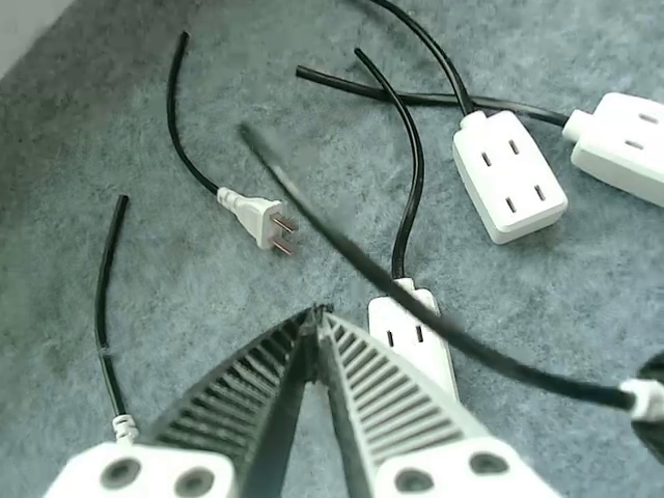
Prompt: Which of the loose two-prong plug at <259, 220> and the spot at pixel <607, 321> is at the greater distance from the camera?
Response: the loose two-prong plug at <259, 220>

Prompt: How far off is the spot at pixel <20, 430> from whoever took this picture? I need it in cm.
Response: ~26.0 cm

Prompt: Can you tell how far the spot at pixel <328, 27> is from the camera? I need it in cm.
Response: ~26.1 cm

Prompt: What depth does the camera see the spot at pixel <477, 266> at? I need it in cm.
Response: ~20.4 cm

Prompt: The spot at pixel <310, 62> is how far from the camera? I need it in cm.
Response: ~25.9 cm

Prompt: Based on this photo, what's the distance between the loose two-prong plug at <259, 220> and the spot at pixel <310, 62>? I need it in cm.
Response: ~9.9 cm

